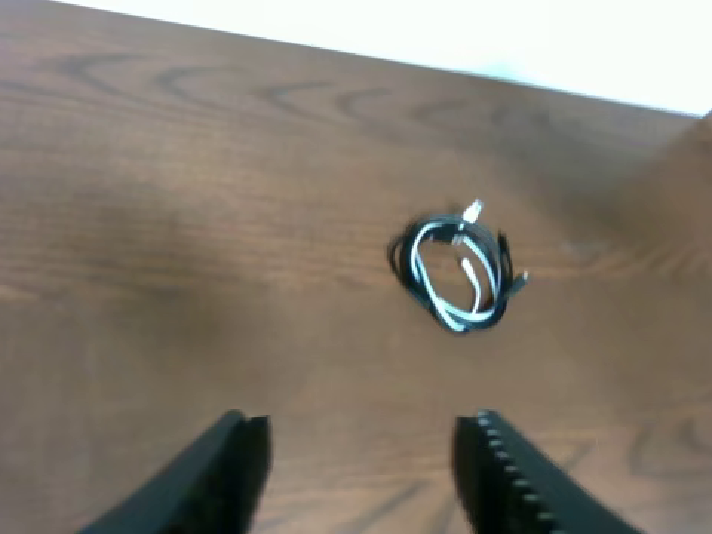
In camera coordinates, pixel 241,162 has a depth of 49 centimeters.
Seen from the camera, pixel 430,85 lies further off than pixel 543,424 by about 21 centimeters.
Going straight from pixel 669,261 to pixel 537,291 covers 26 centimeters.
